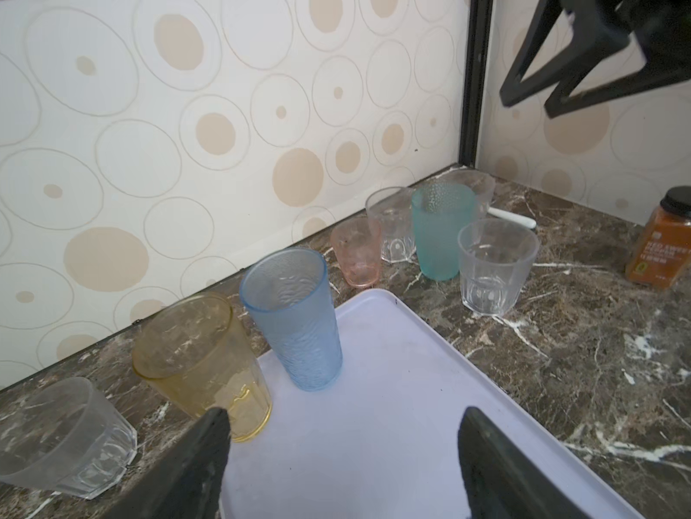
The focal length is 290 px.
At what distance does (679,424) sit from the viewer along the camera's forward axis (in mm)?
255

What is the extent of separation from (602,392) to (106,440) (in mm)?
489

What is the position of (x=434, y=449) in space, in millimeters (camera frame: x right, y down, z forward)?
(82, 164, 270)

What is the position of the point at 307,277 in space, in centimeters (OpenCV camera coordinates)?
(-4.0, 1.8, 30.4)

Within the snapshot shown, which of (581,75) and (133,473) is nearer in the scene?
(581,75)

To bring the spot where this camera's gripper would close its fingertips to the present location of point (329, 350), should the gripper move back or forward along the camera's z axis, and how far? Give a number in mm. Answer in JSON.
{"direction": "forward", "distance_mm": 209}

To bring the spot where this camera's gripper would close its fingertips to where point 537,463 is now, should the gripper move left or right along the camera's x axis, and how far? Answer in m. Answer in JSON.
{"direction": "right", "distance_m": 0.165}

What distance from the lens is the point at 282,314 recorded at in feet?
0.788

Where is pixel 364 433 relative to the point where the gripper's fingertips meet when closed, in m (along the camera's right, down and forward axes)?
(0.020, 0.111, 0.196)

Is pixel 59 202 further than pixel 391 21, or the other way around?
pixel 391 21

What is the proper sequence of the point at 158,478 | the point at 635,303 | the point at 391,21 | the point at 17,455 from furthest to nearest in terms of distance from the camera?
1. the point at 391,21
2. the point at 635,303
3. the point at 17,455
4. the point at 158,478

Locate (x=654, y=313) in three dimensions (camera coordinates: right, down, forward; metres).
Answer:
(0.351, 0.058, 0.333)

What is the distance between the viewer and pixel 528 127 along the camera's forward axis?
598 mm

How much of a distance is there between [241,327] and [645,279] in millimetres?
469

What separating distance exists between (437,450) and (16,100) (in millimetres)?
582

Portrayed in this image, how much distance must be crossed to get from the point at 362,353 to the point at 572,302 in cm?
26.6

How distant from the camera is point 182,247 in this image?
501mm

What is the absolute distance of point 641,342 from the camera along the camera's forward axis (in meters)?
0.312

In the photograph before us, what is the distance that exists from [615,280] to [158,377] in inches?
20.38

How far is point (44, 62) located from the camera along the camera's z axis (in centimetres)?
33.4

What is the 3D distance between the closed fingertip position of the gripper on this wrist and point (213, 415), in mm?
39

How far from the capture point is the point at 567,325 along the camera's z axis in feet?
1.122

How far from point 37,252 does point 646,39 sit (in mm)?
649

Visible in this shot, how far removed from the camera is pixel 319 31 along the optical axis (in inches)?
18.21

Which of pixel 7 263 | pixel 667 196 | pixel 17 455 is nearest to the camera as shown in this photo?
pixel 17 455

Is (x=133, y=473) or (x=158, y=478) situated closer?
(x=158, y=478)

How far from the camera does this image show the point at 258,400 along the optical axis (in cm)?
28.8
